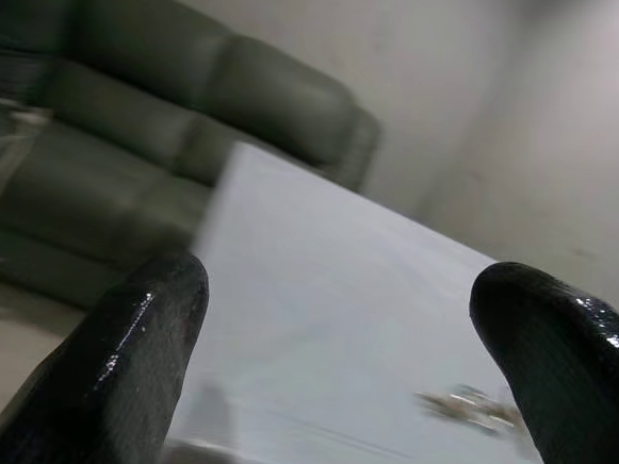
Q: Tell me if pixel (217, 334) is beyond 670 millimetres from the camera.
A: Nope.
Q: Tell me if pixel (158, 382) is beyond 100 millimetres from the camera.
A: Nope.
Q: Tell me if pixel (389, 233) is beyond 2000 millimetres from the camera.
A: Nope.
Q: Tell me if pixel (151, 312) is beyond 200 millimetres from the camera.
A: Nope.
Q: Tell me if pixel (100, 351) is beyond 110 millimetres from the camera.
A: Nope.
